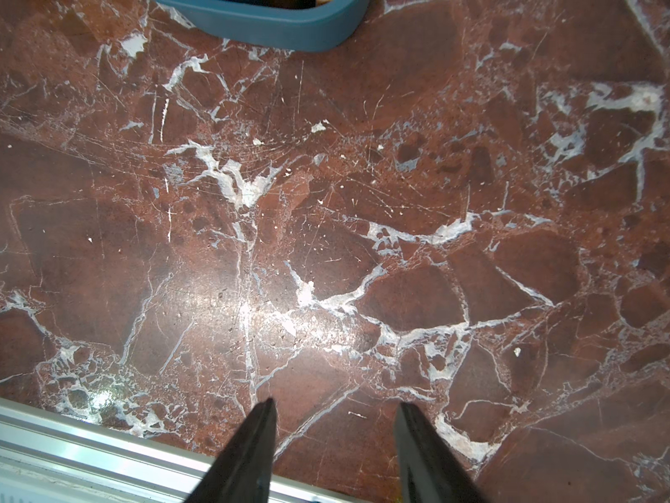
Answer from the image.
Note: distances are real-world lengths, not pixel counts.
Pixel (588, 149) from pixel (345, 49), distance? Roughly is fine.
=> 0.20 m.
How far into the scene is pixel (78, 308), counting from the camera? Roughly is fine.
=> 0.27 m.
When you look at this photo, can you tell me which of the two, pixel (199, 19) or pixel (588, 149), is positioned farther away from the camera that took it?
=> Pixel (588, 149).
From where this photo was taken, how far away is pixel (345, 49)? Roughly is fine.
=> 0.21 m.
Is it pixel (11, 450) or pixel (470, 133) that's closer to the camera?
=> Pixel (470, 133).
